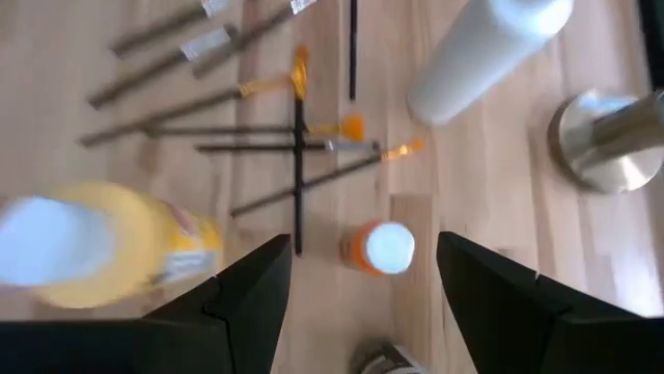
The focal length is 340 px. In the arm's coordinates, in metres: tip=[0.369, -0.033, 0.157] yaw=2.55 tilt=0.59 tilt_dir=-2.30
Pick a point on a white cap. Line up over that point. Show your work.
White cap: at (390, 240)
Spot straight below the gripper: (334, 257)
Error right in the image ~ 0.023 m
Error up in the image ~ 0.007 m
Image right, in the arm's axes = (cos(yaw), sin(yaw)) = (cos(2.55), sin(2.55)) = (-0.830, 0.558)
Image up, in the arm's axes = (-sin(yaw), cos(yaw)) = (-0.558, -0.830)
Move = error right * image right + error up * image up = 0.023 * (-0.830, 0.558) + 0.007 * (-0.558, -0.830) = (-0.023, 0.007) m
Goal = tip + move = (0.369, -0.033) + (-0.023, 0.007) = (0.346, -0.026) m
Distance to move = sqrt((-0.023)**2 + 0.007**2) = 0.024 m
Lined up already (within 0.02 m)? 0.024 >= 0.02, so no
